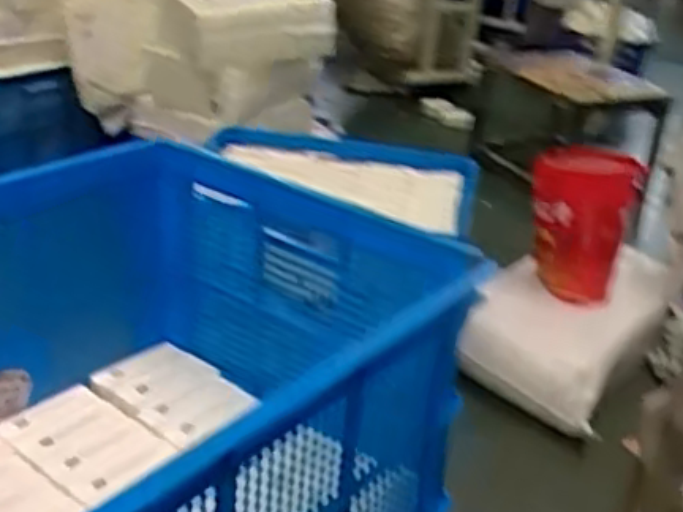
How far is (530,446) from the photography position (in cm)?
241.8

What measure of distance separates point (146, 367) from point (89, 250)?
18.9cm

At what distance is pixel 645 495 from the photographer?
1.45 metres

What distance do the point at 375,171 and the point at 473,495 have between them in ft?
3.50

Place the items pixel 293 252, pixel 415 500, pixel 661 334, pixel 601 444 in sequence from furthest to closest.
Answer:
pixel 661 334 > pixel 601 444 > pixel 293 252 > pixel 415 500

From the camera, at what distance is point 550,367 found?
101.12 inches

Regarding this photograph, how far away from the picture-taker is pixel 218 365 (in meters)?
1.37

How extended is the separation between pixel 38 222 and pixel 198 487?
682 millimetres

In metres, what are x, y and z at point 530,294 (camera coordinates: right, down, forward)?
(0.593, 0.122, 2.830)

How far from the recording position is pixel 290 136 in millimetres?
2881

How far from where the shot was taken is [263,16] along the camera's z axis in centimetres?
244.5

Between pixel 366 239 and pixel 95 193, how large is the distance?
402 millimetres

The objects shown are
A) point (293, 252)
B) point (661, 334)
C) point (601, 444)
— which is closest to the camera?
point (293, 252)

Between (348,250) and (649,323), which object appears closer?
(348,250)

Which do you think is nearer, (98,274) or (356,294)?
(356,294)

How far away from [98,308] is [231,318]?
191mm

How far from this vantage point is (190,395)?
129.7cm

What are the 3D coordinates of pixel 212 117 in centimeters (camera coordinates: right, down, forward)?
(-38.8, -41.6, 281.1)

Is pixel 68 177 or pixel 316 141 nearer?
pixel 68 177

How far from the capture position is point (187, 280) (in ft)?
4.33

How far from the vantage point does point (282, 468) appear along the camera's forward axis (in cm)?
80.7

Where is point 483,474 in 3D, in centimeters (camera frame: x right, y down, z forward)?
(36.5, 56.5, 230.6)

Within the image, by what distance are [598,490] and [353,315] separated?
1223 mm
